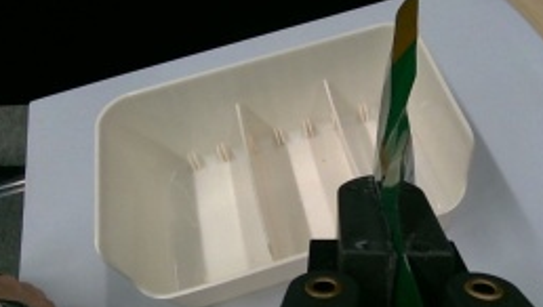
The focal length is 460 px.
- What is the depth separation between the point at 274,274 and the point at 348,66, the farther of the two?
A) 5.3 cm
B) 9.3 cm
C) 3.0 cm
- A
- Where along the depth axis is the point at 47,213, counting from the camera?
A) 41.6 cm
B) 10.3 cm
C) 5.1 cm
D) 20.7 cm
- A
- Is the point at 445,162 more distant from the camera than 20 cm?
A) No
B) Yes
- B
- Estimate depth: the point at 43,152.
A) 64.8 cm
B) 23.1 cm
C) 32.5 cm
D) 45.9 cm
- D
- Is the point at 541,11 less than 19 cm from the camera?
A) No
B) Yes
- A
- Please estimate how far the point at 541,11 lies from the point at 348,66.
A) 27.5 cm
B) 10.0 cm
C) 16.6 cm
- A
